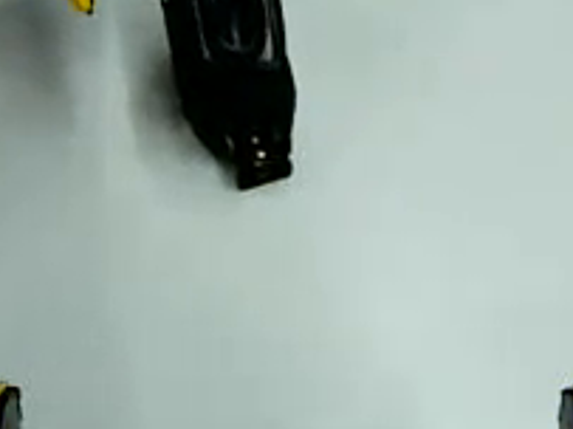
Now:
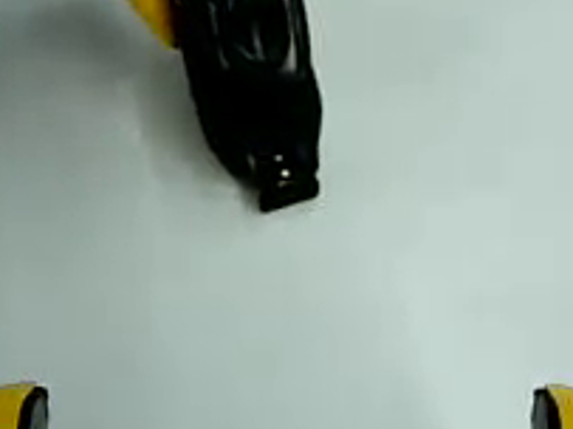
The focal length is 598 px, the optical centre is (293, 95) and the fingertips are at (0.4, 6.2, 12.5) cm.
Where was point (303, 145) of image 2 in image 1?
[277, 129]
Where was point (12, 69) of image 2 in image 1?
[5, 59]
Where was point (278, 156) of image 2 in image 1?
[254, 138]
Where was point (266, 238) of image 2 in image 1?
[245, 220]
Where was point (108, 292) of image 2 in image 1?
[98, 272]
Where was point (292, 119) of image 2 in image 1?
[268, 105]
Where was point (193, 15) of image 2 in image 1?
[178, 10]
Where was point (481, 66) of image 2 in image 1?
[452, 59]
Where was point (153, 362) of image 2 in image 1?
[140, 340]
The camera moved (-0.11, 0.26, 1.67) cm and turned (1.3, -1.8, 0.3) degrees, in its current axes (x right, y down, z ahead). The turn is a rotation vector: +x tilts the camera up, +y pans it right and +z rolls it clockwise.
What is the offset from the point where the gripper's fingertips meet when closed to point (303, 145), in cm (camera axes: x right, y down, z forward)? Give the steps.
In image 1: (277, 129)
Lens distortion: small
Corrected for the turn = (277, 129) rotated by (-1.3, 1.8, -0.3) degrees = (296, 143)
Parallax in x = 296 - 303 = -7 px, too small to triangulate
Depth by eye ≈ 21.9 cm
Right of the camera = (x - centre x) · depth / focal length = (303 - 293) · 21.9 / 598 = 0.4 cm
Down from the camera = (y - centre y) · depth / focal length = (145 - 95) · 21.9 / 598 = 1.8 cm
Offset = (right, down, depth) - fingertips = (0.4, 1.8, 21.9) - (0.4, 6.2, 12.5) = (0.0, -4.4, 9.4) cm
Between the fingers? no
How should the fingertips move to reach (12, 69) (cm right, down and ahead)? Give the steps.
In image 1: (5, 59)
Lens distortion: too large to triangulate
Depth by eye ≈ 30.3 cm
Right of the camera ≈ -15.4 cm
Down from the camera ≈ -1.4 cm
Offset = (right, down, depth) - fingertips = (-15.4, -1.4, 30.3) - (0.4, 6.2, 12.5) = (-15.8, -7.6, 17.8) cm
Between the fingers? no
